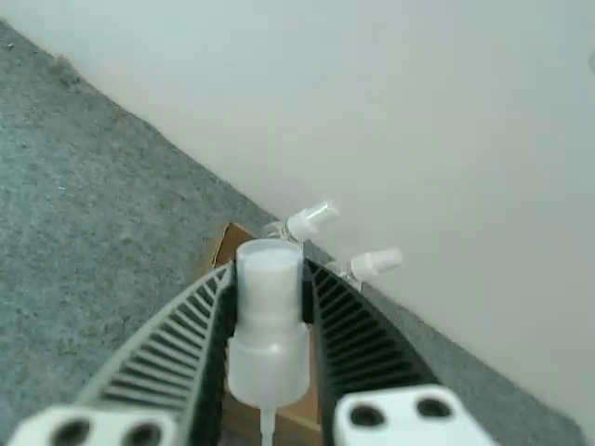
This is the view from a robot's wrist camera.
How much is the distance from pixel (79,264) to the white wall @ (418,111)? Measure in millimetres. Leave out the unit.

393

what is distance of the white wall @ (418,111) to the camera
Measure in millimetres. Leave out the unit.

490

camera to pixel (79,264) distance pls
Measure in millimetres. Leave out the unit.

380

